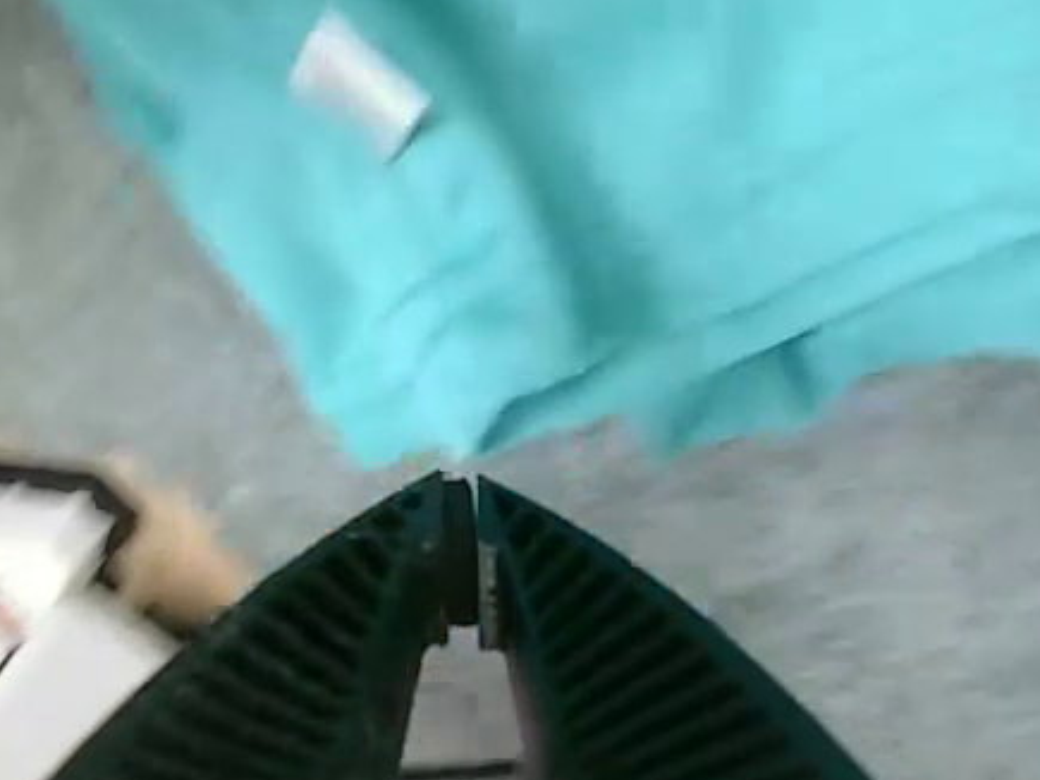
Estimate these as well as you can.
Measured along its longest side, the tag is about 2.0 centimeters.
